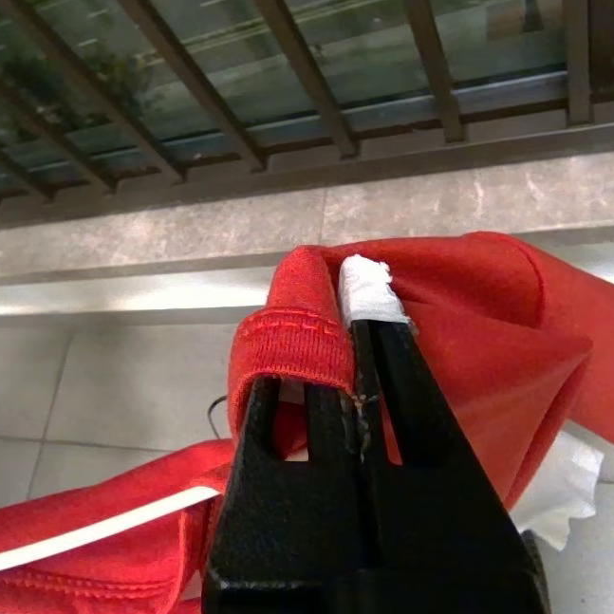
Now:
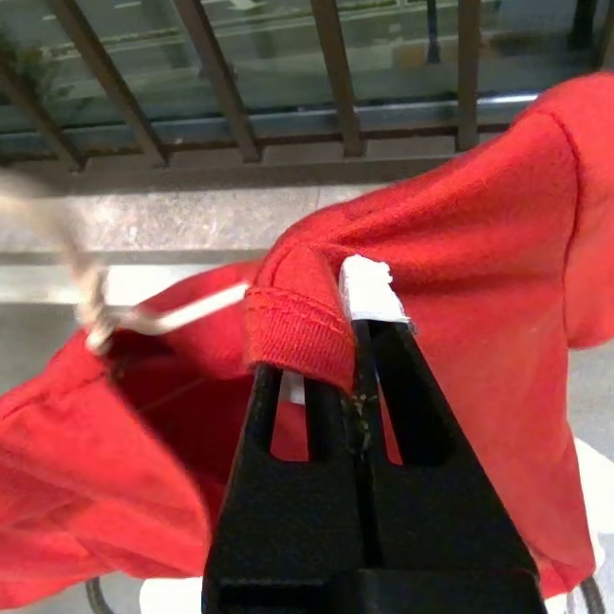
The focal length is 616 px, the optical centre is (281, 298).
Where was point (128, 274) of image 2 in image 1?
[168, 281]
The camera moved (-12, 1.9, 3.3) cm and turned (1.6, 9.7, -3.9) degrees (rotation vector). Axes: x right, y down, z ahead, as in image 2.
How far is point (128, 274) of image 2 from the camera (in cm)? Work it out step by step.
Match in image 1: (168, 281)
Lens distortion: small
Without the rotation = (168, 281) rotated by (-1.6, -9.7, 3.9) degrees = (57, 286)
Disparity in x = 57 - 128 = -71 px
Pixels from centre = 57 - 281 = -224 px
Depth = (focal length * move right - pixels from centre * move ahead) / disparity = (616 * (-12) - (-224) * 3.3) / (-71) = (-7392 - (-739.2)) / (-71) = -6652.8 / (-71) = 93.7 cm
